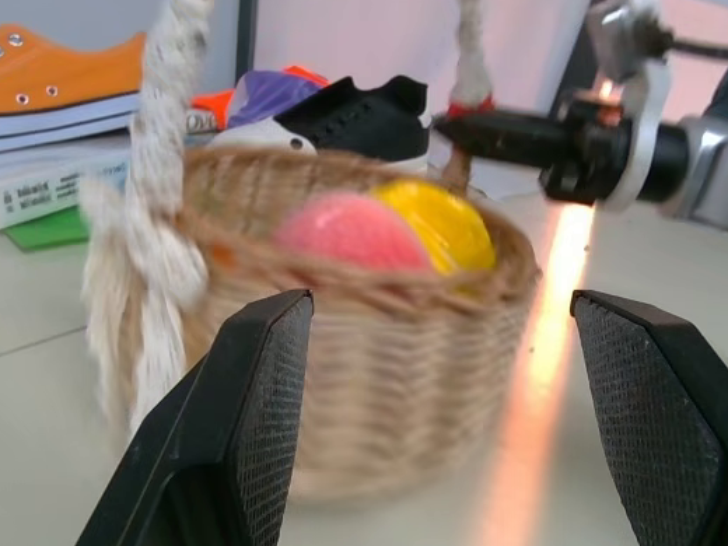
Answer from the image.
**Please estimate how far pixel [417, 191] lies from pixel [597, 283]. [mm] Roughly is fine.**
I get 308 millimeters.

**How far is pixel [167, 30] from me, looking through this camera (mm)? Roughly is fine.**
Depth: 159 millimeters.

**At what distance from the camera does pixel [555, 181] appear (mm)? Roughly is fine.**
The camera is 289 millimeters from pixel [555, 181].

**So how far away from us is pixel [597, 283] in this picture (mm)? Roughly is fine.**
About 497 millimeters from the camera.

